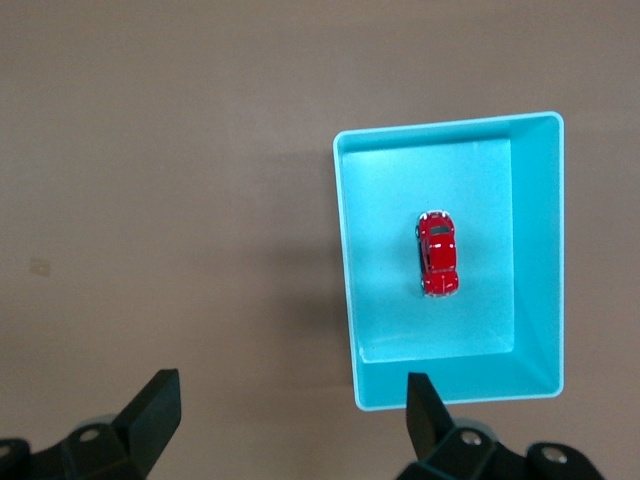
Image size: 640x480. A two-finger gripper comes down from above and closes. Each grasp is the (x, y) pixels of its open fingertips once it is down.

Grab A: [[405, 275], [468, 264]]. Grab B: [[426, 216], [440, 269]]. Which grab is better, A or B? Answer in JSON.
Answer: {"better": "A", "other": "too_narrow"}

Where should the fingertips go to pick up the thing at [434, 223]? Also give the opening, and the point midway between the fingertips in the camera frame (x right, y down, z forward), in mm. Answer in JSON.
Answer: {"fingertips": [[407, 246], [460, 248]], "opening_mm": 70, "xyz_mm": [147, 8, 510]}

